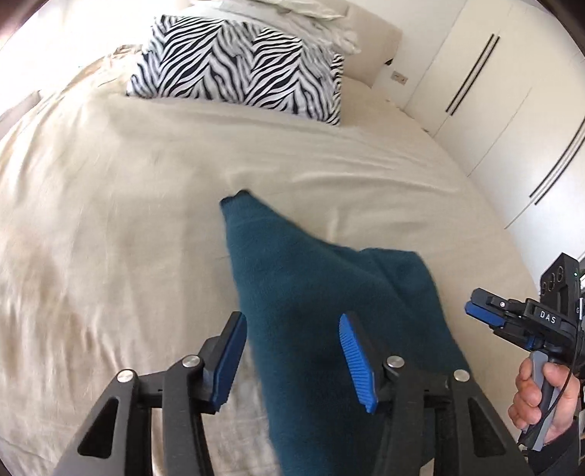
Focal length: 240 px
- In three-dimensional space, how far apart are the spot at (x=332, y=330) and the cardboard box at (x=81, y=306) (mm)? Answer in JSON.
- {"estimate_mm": null}
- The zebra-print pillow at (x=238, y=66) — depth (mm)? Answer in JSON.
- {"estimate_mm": 468}
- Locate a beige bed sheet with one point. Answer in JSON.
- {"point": [100, 219]}
